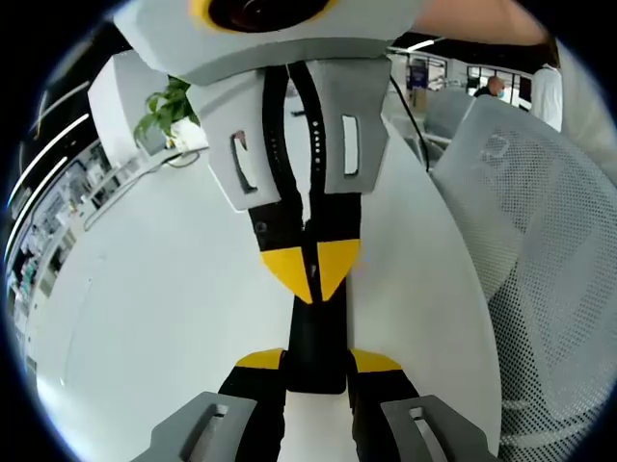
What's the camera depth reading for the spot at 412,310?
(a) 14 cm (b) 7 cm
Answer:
(a)
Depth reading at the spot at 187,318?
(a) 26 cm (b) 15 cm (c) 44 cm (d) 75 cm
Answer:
(b)
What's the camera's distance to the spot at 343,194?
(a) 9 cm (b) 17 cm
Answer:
(a)
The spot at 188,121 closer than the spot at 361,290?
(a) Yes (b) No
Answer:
(b)
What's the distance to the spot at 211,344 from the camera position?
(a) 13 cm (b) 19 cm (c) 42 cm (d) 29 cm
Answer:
(a)
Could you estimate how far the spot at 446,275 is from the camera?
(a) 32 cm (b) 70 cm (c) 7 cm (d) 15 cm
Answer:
(d)
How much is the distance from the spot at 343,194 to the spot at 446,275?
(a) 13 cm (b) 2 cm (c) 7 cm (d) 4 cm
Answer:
(a)
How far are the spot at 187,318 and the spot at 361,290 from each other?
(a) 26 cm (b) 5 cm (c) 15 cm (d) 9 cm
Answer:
(c)
